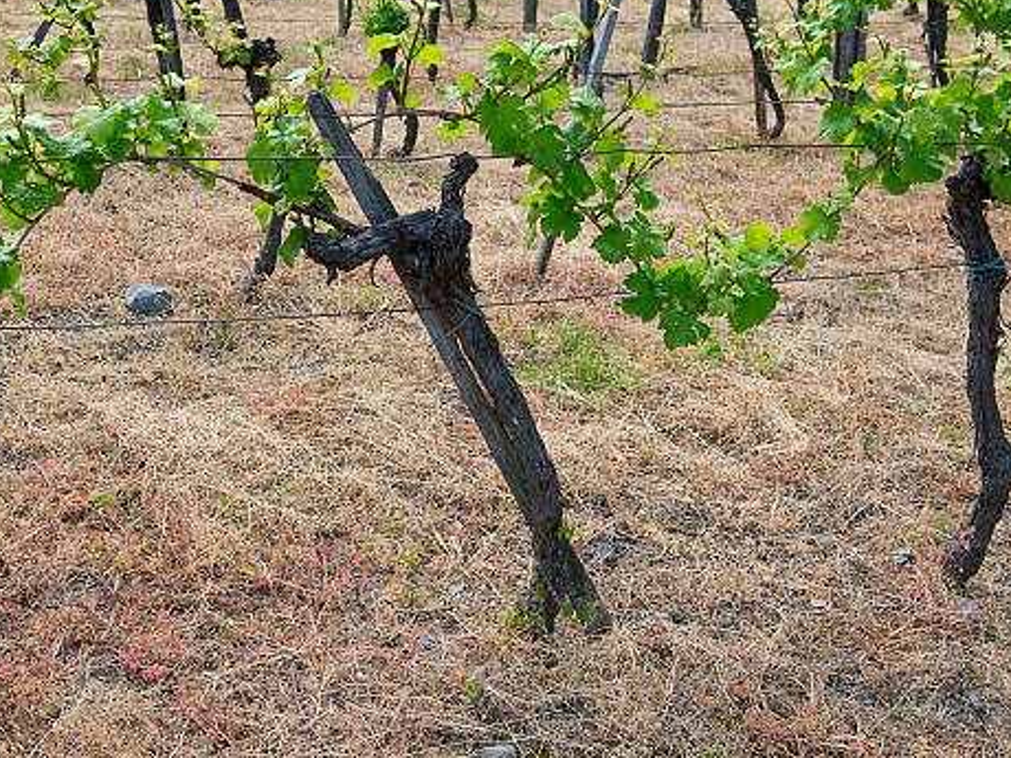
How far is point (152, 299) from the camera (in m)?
5.805
